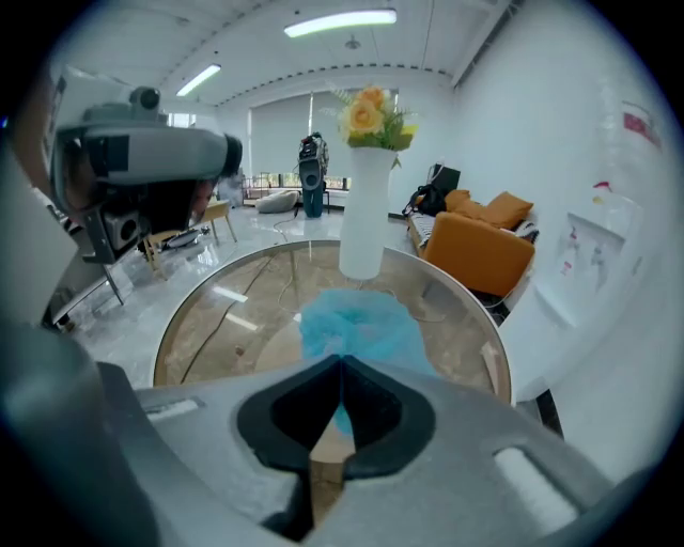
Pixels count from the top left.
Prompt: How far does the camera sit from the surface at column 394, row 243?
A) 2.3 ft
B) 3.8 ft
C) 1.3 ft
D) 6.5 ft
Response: D

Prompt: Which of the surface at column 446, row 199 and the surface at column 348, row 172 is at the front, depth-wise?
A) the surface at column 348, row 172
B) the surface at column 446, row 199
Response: B

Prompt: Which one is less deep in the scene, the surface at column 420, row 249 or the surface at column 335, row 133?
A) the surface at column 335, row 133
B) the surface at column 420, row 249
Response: B

